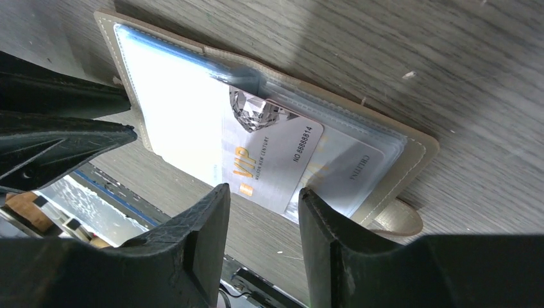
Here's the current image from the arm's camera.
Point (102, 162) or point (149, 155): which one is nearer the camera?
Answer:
point (149, 155)
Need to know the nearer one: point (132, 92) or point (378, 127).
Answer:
point (378, 127)
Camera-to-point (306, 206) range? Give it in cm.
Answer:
11.6
